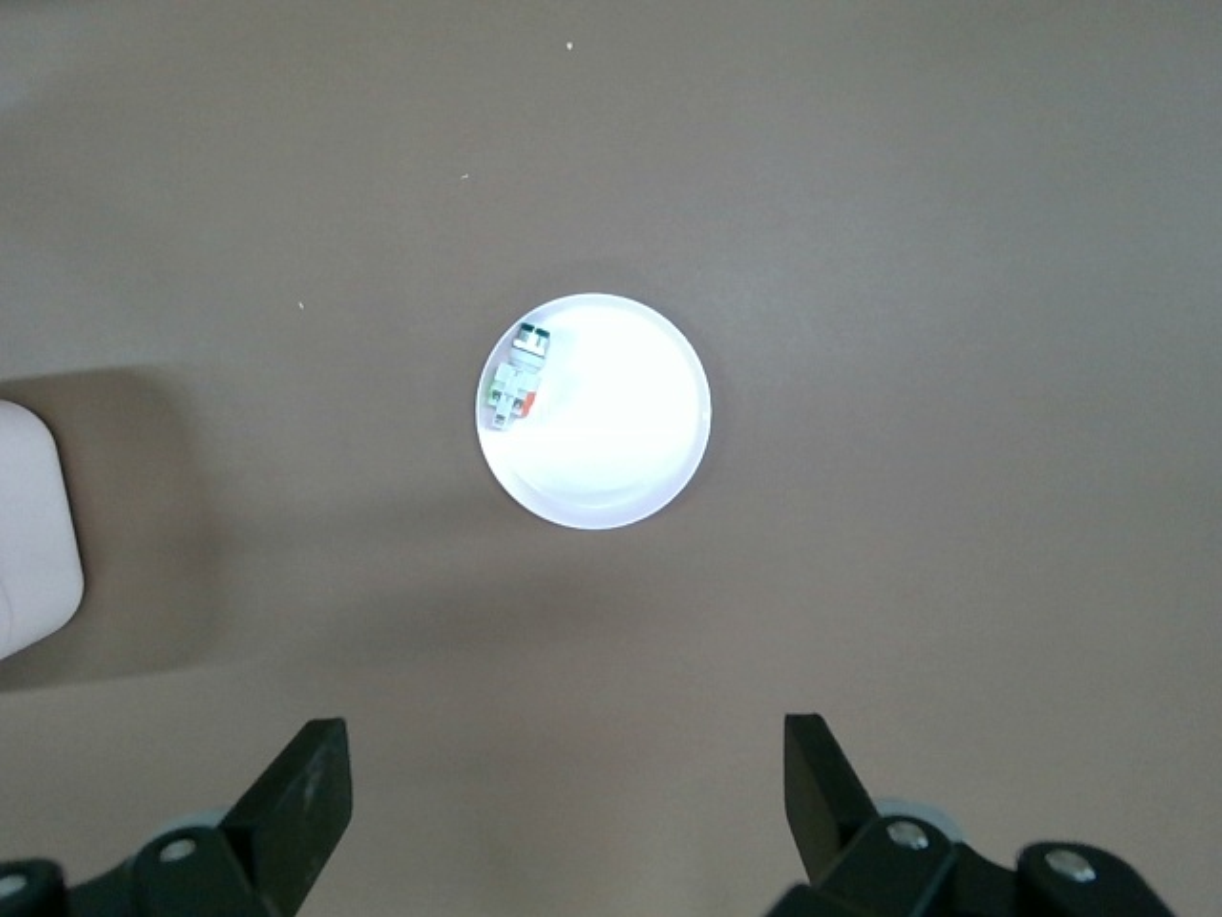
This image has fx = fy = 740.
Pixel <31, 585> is 74mm above the work surface.
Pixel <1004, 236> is 0mm above the work surface.
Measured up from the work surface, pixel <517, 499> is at 19mm.
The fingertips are 439mm off the work surface.
